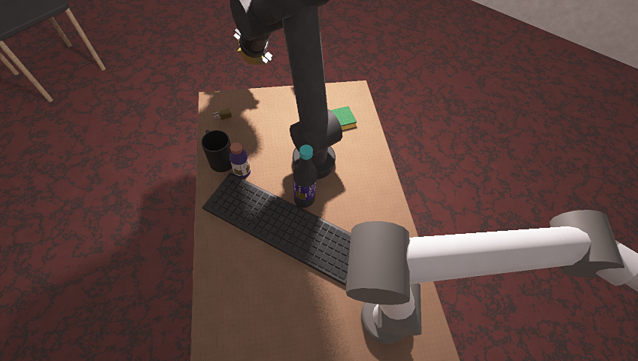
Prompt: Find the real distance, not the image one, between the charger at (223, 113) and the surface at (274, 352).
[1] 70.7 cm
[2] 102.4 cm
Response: 1

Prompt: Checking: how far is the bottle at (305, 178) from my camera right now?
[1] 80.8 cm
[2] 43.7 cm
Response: 1

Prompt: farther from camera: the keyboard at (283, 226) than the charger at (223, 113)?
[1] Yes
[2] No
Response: 2

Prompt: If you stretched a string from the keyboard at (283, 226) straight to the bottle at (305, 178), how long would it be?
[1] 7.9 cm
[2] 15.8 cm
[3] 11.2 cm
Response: 2

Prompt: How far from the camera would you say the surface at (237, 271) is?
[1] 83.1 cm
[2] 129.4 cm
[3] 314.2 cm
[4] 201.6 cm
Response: 1

